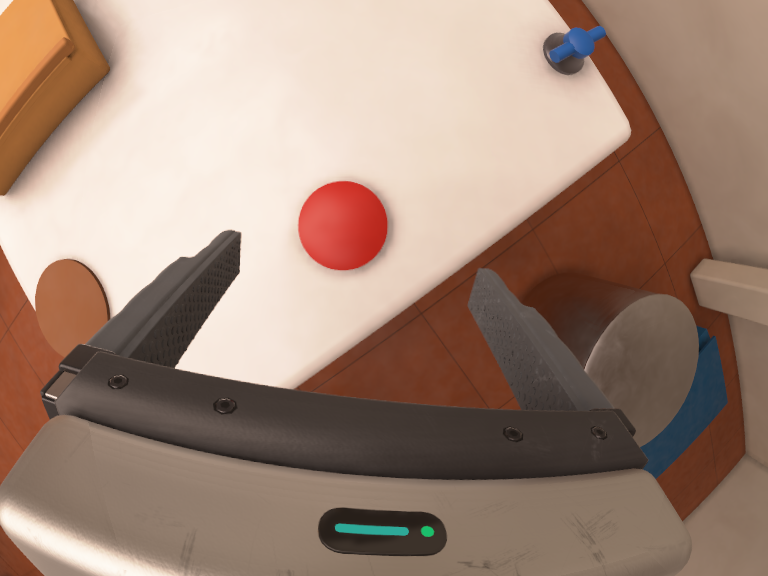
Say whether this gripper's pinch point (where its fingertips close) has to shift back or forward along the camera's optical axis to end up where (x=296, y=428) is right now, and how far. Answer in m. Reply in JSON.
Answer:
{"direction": "back", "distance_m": 0.141}

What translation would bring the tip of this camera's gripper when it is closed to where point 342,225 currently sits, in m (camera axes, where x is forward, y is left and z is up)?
(0.085, 0.018, 0.038)

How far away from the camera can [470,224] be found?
1.036 feet

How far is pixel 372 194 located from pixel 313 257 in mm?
67

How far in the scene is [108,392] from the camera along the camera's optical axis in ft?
0.202

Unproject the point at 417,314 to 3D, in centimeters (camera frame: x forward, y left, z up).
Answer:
(120.8, -10.4, -8.2)

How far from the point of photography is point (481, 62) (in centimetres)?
29.3

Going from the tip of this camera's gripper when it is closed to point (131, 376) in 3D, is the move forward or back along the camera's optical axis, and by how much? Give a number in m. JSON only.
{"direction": "back", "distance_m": 0.140}

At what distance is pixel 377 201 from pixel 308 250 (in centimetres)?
6.6

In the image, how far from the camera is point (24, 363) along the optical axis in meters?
1.090

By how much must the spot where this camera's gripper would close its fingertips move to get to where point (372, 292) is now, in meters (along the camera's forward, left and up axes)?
(0.110, -0.004, -0.013)

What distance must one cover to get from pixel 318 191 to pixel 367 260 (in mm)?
66

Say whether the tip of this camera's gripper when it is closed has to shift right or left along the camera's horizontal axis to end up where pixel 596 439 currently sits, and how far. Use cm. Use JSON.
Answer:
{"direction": "right", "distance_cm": 6.2}

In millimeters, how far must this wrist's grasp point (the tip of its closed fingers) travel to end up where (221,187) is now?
161

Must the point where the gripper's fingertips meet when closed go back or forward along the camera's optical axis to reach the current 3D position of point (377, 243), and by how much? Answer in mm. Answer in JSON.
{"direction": "forward", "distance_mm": 93}

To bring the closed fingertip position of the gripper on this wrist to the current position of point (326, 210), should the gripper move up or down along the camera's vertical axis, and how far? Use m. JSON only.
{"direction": "up", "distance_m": 0.049}

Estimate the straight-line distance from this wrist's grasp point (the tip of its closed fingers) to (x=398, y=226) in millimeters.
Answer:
113

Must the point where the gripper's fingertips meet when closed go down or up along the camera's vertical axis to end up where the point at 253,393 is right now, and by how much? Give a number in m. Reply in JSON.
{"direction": "down", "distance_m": 0.031}

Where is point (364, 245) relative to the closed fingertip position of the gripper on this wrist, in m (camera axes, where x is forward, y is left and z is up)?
(0.091, 0.001, 0.023)

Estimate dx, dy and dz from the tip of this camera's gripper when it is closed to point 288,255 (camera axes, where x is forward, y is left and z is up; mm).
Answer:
(98, 63, 16)
